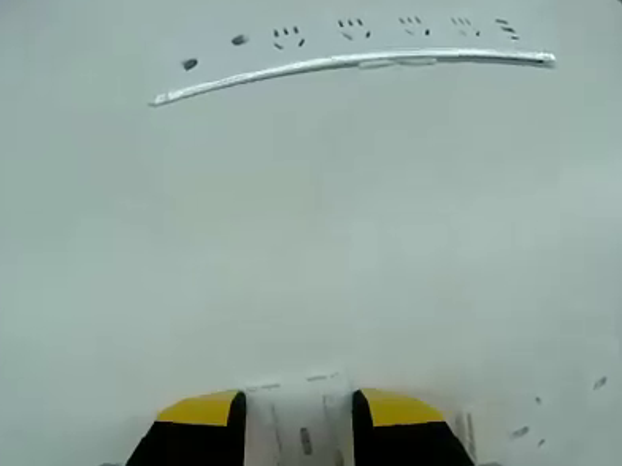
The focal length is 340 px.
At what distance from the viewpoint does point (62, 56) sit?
0.740ft

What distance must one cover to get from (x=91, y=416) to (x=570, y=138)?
0.33m

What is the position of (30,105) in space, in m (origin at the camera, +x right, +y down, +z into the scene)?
(-0.244, -0.121, 0.204)

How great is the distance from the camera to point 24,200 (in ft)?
0.55

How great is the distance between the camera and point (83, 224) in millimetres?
158

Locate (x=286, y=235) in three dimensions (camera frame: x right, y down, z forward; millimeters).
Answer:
(-11, 1, 152)

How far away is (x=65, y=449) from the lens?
0.368ft

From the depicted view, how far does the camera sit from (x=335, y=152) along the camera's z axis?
16.4 centimetres

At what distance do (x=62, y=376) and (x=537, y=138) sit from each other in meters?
0.30

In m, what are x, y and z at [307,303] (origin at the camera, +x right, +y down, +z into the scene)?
(-0.002, 0.030, 0.143)

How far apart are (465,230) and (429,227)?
0.02m

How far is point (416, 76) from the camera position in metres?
0.18

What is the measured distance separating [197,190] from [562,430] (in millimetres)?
229

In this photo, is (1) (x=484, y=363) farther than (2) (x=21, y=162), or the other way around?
(2) (x=21, y=162)

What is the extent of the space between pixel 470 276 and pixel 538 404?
0.255ft

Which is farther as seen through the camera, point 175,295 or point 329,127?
point 329,127

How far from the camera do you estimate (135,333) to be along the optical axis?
0.449ft

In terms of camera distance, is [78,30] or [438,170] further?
[78,30]

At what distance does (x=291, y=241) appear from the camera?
0.15 m

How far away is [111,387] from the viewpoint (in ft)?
0.42

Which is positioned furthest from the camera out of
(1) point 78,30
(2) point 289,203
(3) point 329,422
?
(1) point 78,30

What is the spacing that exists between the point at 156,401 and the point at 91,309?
0.191 feet

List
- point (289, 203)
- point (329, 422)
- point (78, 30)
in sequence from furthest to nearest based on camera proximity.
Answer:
point (78, 30) > point (289, 203) > point (329, 422)
